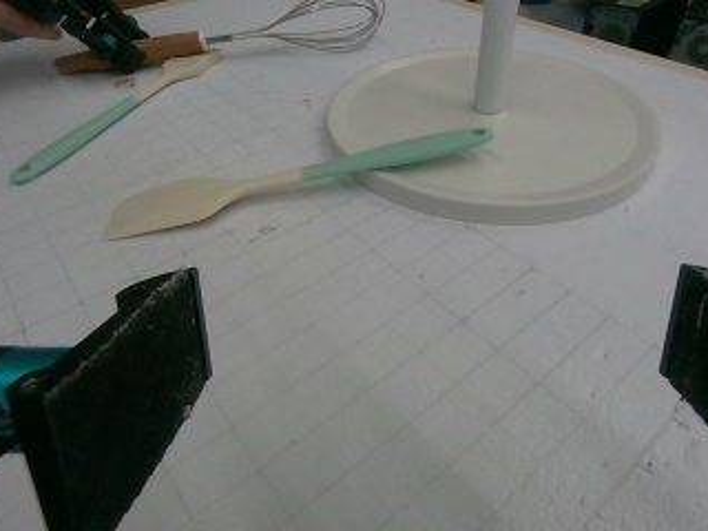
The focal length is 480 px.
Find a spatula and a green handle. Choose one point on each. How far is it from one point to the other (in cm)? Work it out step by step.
Spatula: at (175, 204), depth ≈ 25.5 cm
Green handle: at (417, 149), depth ≈ 25.3 cm
Difference across the image ≈ 13.1 cm
Depth difference = 25.5 - 25.3 = 0.2 cm
Total distance = sqrt(difference across the image^2 + depth difference^2) = sqrt(13.1^2 + 0.2^2) = 13.1 cm
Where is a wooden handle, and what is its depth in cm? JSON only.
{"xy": [178, 45], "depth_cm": 39.1}
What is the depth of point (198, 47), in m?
0.397
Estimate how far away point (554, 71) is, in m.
0.344
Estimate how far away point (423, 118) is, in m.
0.301
